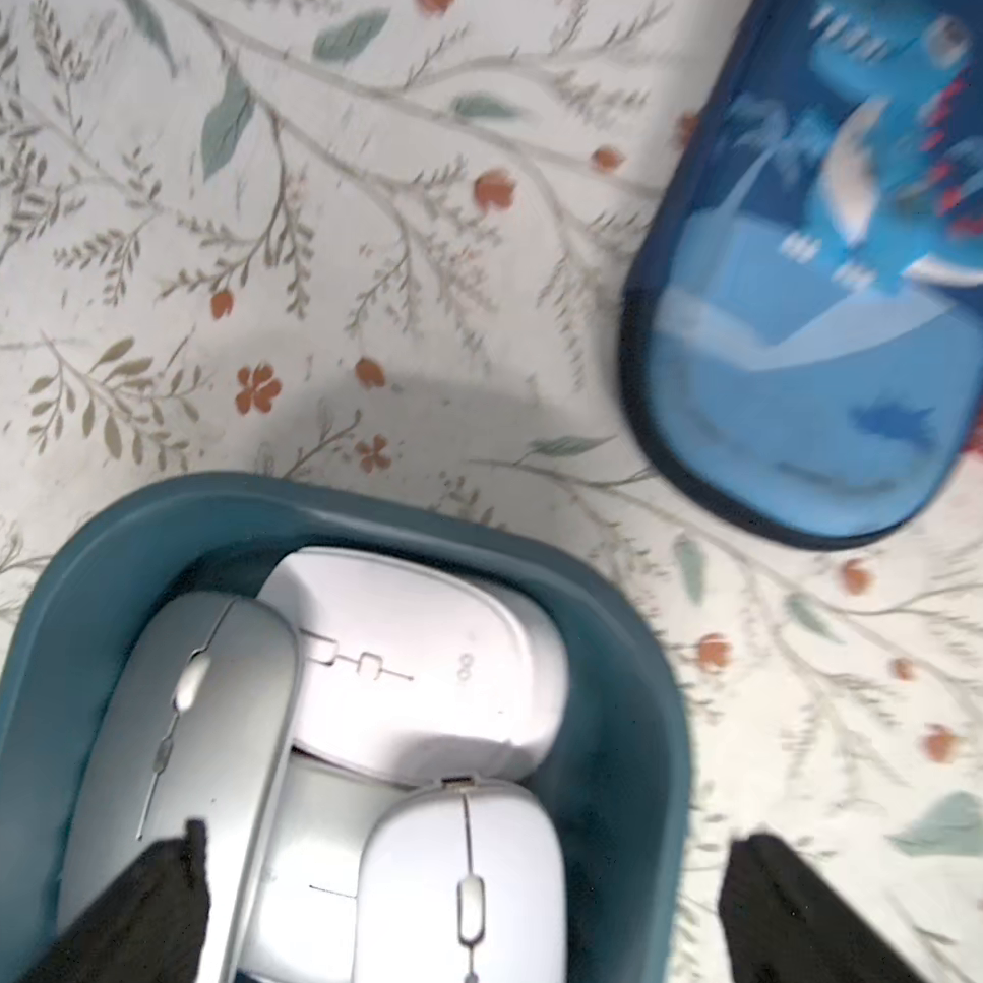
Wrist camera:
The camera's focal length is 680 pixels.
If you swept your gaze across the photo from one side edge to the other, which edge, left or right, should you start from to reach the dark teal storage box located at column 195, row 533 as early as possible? left
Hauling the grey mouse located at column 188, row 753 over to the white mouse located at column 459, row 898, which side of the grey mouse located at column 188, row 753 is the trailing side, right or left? left
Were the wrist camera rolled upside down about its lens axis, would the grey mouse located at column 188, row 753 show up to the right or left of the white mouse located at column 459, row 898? right
